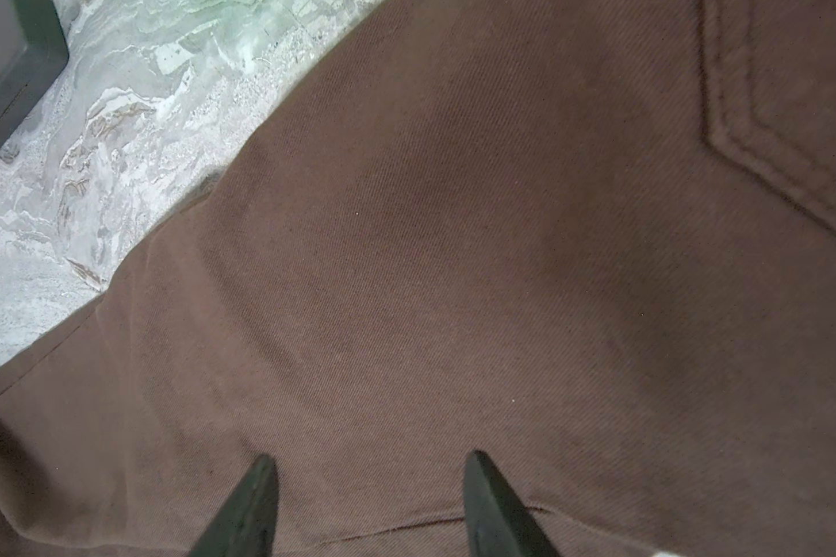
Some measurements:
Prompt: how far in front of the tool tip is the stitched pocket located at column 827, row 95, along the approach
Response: 3.0 centimetres.

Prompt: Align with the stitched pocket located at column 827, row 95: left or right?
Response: Right.

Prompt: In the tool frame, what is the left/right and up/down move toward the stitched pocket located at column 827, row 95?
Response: 10.5 centimetres right, 7.8 centimetres up.

